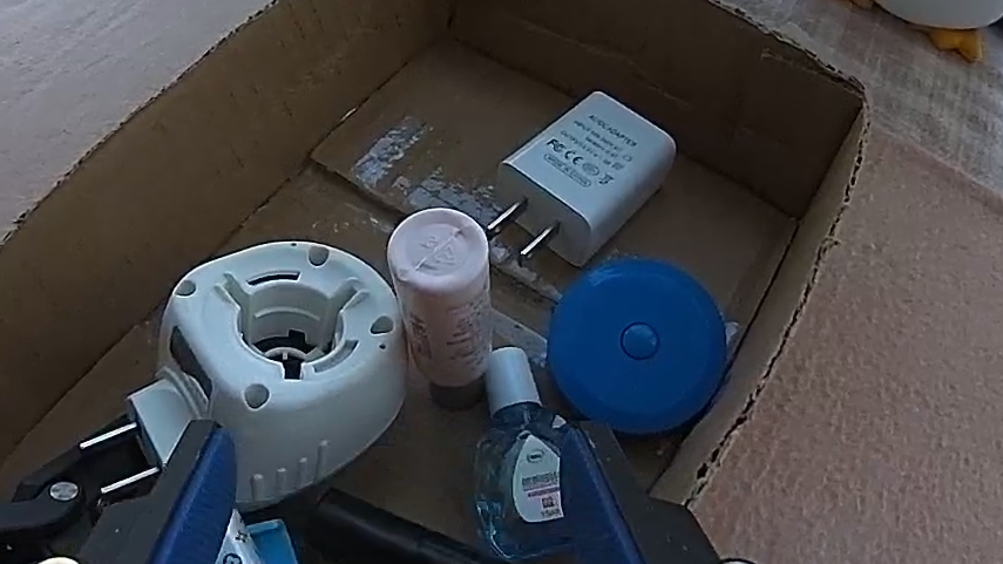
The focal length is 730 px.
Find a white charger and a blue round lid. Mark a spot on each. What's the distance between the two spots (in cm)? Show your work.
White charger: pixel (597, 162), depth ≈ 20.5 cm
Blue round lid: pixel (636, 337), depth ≈ 18.4 cm
Difference across the image ≈ 4.9 cm
Depth difference = 20.5 - 18.4 = 2.1 cm
Distance = √(difference across the image² + depth difference²) = √(4.9² + 2.1²) = 5.3 cm
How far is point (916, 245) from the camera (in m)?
0.21
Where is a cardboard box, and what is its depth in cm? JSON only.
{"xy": [381, 93], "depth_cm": 26.4}
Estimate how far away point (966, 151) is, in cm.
23.3
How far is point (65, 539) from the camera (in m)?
0.14
